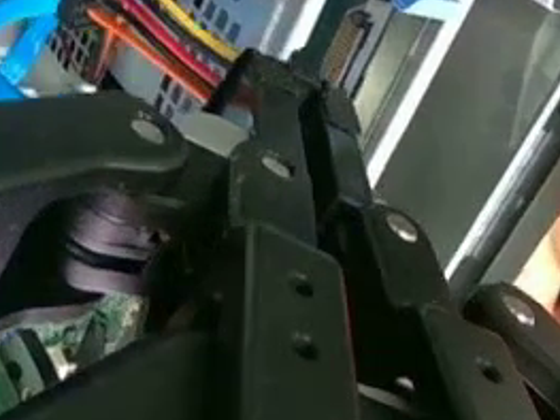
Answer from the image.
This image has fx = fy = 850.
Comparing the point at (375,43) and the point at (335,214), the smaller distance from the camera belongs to the point at (335,214).
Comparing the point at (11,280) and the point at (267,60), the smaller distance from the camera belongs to the point at (11,280).
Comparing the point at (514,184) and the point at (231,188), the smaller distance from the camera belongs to the point at (231,188).
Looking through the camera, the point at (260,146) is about 129 mm away.
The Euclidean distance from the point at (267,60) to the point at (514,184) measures 115 mm.
